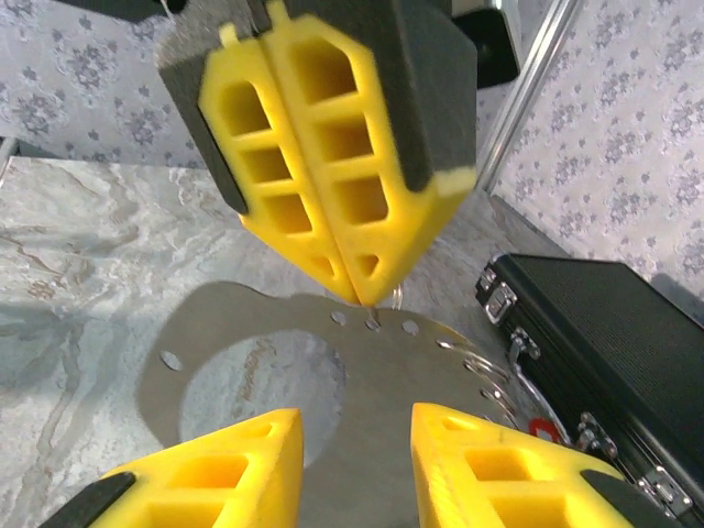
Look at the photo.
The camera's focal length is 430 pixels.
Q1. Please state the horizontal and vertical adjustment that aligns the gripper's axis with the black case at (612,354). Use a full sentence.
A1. It's 21.3 centimetres right and 14.5 centimetres down in the gripper's frame.

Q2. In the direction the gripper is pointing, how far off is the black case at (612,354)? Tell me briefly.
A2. 21.6 centimetres forward.

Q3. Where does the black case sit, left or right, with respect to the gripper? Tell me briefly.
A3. Going by the photo, right.

